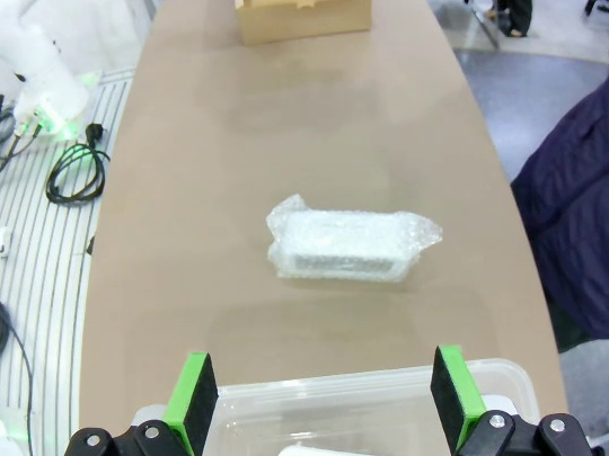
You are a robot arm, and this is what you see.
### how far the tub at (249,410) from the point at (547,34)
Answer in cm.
As the crow flies, the tub at (249,410) to the point at (547,34) is 280.6 cm.

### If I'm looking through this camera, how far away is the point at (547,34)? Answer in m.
In camera coordinates, the point at (547,34) has a depth of 2.140 m.

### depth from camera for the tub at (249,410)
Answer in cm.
The tub at (249,410) is at a depth of 37.3 cm.

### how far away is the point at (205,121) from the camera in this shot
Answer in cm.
The point at (205,121) has a depth from the camera of 62.9 cm.

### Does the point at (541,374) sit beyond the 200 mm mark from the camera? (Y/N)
Y

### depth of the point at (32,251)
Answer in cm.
The camera is separated from the point at (32,251) by 69.6 cm.

